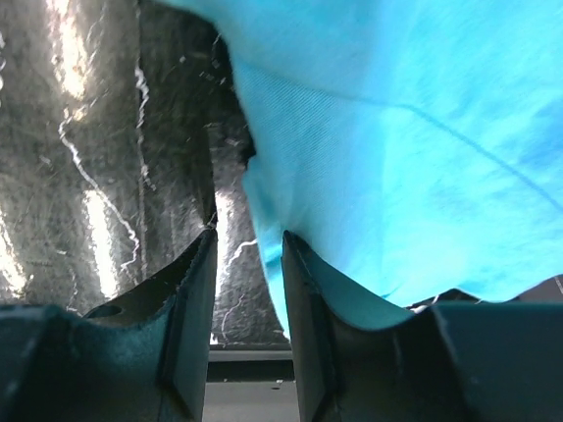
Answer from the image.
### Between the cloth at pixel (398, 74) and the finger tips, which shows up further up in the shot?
the cloth at pixel (398, 74)

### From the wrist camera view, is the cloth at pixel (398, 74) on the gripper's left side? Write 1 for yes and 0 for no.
0

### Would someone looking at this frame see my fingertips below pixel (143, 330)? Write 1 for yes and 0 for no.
0

